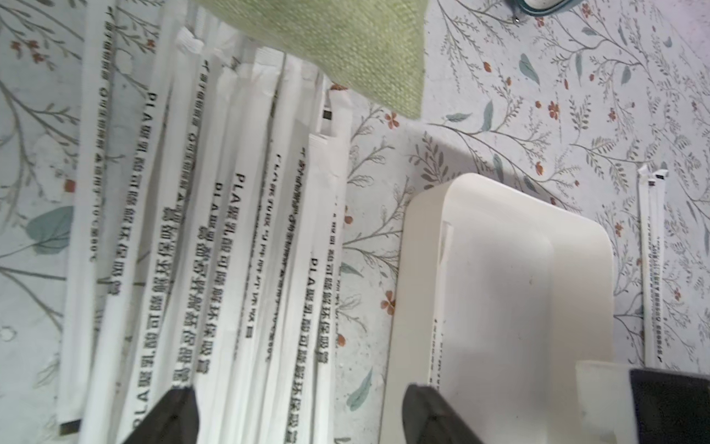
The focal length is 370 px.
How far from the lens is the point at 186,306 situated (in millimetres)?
170

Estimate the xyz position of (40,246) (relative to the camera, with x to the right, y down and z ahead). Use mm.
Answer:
(-132, 10, 141)

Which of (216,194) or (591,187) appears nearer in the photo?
(216,194)

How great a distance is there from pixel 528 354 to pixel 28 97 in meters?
0.347

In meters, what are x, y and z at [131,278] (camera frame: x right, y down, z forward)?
(-0.102, 0.024, 0.158)

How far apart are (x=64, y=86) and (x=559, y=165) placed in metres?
0.372

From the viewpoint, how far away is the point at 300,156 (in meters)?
0.200

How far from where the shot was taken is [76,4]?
0.488 feet

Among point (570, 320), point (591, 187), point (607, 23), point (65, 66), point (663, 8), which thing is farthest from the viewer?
point (663, 8)

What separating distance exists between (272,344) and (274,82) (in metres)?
0.129

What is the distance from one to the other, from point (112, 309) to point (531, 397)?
295 mm

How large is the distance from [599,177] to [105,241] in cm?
42.3

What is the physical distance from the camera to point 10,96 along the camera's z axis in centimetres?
13.5

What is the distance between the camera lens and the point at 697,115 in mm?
544

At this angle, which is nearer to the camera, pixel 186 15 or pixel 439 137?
pixel 186 15

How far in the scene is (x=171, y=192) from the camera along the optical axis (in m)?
0.168

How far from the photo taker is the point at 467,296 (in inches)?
10.68

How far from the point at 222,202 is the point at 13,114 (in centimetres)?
9.3

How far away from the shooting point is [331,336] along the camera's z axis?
0.210 metres

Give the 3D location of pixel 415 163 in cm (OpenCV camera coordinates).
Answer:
(4.0, -3.8, 26.0)

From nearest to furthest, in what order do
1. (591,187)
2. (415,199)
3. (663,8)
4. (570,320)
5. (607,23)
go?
1. (415,199)
2. (570,320)
3. (591,187)
4. (607,23)
5. (663,8)

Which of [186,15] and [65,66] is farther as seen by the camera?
[186,15]

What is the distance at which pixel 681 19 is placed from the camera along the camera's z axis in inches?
21.06
